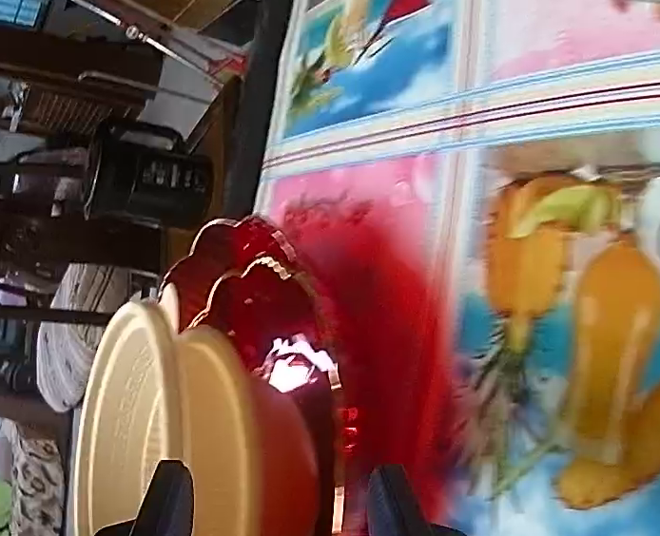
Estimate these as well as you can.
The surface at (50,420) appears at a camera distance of 3.807 meters.
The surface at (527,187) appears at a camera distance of 0.171 meters.
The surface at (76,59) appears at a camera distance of 3.302 meters.
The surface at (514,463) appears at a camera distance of 0.155 meters.
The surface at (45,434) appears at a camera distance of 3.792 meters.
